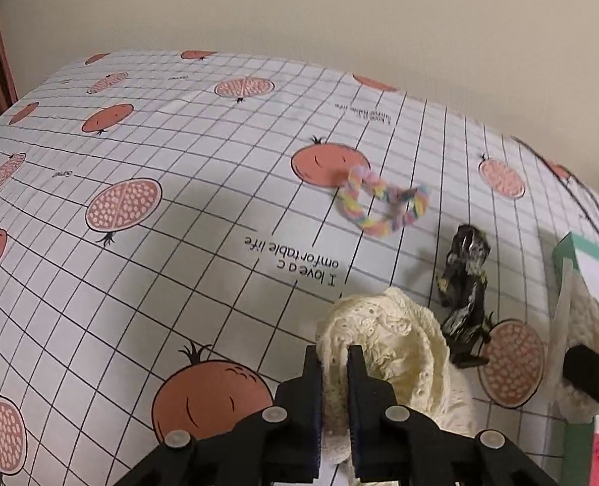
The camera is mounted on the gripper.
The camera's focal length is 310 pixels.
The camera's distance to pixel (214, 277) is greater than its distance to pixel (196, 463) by 134 millimeters.
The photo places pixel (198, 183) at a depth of 244 millimeters.
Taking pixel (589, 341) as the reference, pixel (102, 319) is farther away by 77 millimeters.
